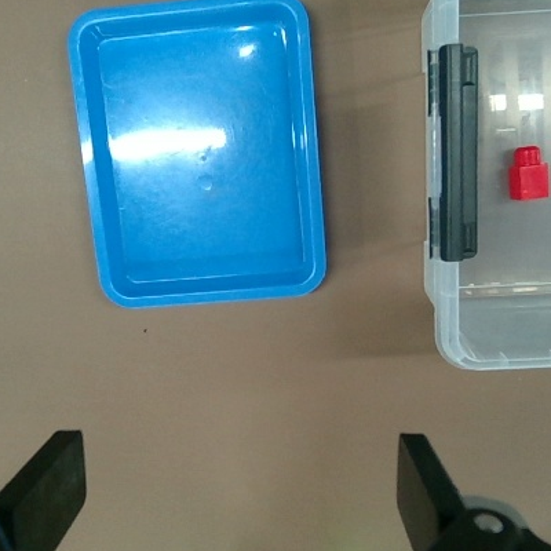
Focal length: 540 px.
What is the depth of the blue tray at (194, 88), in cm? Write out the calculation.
True size: about 32.7 cm
Opposite edges: (185, 1), (214, 300)
Apparent size = sqrt((214 - 185)^2 + (300 - 1)^2) = 300 px
Distance from the camera = focal length * true size / apparent size = 540 * 32.7 / 300 = 58.9 cm
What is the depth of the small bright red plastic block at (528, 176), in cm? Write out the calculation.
True size: about 5.7 cm
Opposite edges: (528, 146), (528, 199)
Apparent size = 199 - 146 = 53 px
Distance from the camera = focal length * true size / apparent size = 540 * 5.7 / 53 = 58.1 cm
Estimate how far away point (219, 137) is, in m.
0.614
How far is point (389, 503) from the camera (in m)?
0.681
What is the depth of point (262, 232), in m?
0.631
